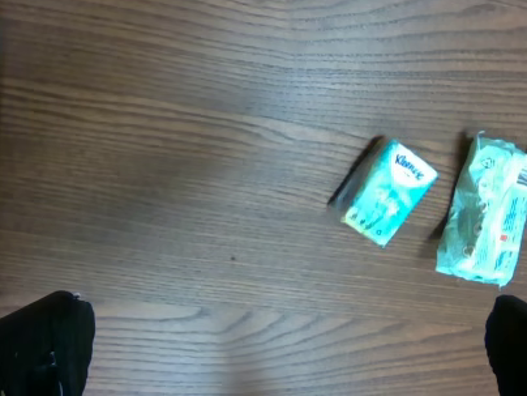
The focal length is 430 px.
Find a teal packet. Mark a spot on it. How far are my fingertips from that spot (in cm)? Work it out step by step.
Where the fingertips would meet: at (281, 311), depth ≈ 9.5 cm
Teal packet: at (502, 173), depth ≈ 34.3 cm
Ahead = object depth - fingertip depth = 34.3 - 9.5 = 24.8 cm
Right of the fingertips ≈ 17.7 cm
Down from the fingertips ≈ -2.4 cm
Distance = √(ahead² + right² + down²) = √(24.8² + 17.7² + (-2.4)²) = 30.6 cm
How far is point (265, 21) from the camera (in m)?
0.32
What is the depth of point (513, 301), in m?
0.09
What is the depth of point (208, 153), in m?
0.33
